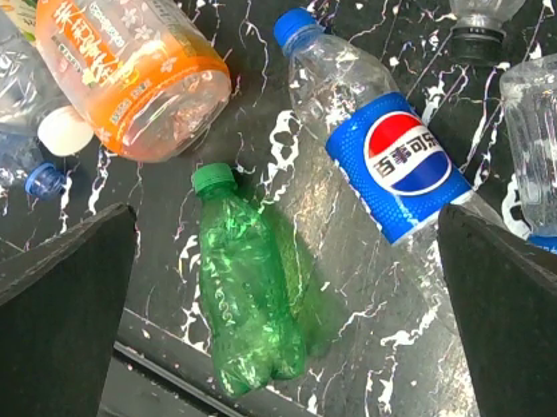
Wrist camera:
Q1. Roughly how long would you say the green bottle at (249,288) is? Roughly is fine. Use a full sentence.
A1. The true length of the green bottle at (249,288), not its pixel size, is 15 cm.

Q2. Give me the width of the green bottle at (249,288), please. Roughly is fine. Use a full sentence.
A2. The span of the green bottle at (249,288) from edge to edge is 6 cm.

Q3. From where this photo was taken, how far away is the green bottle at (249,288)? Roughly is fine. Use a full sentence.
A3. From the viewpoint of this photo, the green bottle at (249,288) is 34 cm away.

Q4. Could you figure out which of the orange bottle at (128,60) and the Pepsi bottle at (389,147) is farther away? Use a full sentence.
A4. Of the two, the orange bottle at (128,60) and the Pepsi bottle at (389,147), the farther is the orange bottle.

